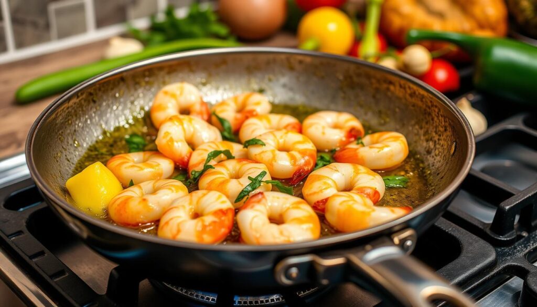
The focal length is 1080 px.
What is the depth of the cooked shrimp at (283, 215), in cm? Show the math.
Edge pixels: (235, 220), (317, 215)
Physical size: about 5.4 cm
Apparent size = sqrt((317 - 235)^2 + (220 - 215)^2) = 82 px
Distance = focal length * physical size / apparent size = 1080 * 5.4 / 82 = 71.1 cm
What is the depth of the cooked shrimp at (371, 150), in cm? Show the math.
Edge pixels: (333, 155), (408, 149)
Physical size: about 5.7 cm
Apparent size = sqrt((408 - 333)^2 + (155 - 149)^2) = 75 px
Distance = focal length * physical size / apparent size = 1080 * 5.7 / 75 = 82.1 cm
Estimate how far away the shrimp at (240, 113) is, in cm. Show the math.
Edge pixels: (213, 125), (263, 95)
Physical size: about 4.8 cm
Apparent size = sqrt((263 - 213)^2 + (125 - 95)^2) = 58 px
Distance = focal length * physical size / apparent size = 1080 * 4.8 / 58 = 89.4 cm
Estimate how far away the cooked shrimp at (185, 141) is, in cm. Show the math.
Edge pixels: (161, 153), (204, 120)
Physical size: about 4.1 cm
Apparent size = sqrt((204 - 161)^2 + (153 - 120)^2) = 54 px
Distance = focal length * physical size / apparent size = 1080 * 4.1 / 54 = 82.0 cm
